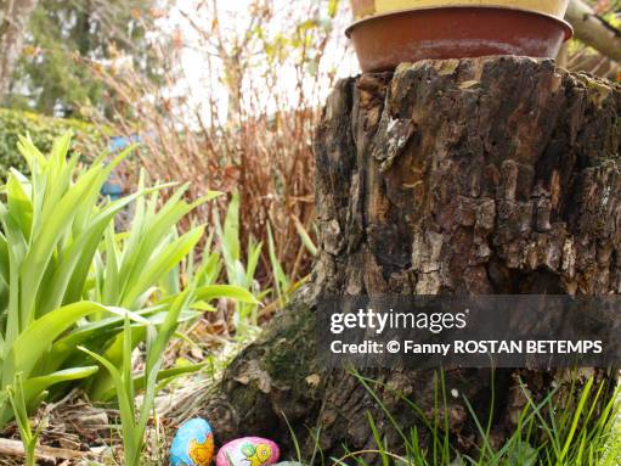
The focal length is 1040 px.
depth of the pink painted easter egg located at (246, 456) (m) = 0.636
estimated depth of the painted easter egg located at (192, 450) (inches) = 25.1
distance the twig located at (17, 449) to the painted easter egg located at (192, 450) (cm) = 10.9
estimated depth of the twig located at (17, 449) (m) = 0.644
